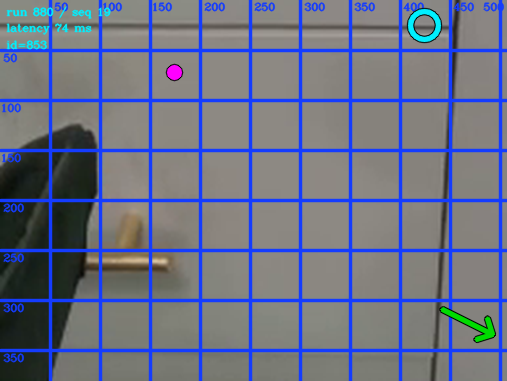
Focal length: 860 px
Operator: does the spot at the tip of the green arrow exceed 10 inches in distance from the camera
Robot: yes
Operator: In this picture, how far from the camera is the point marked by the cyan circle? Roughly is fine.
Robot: 13 inches
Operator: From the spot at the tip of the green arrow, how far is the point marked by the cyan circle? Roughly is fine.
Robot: 9 inches
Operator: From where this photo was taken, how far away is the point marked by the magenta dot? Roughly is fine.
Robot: 15 inches
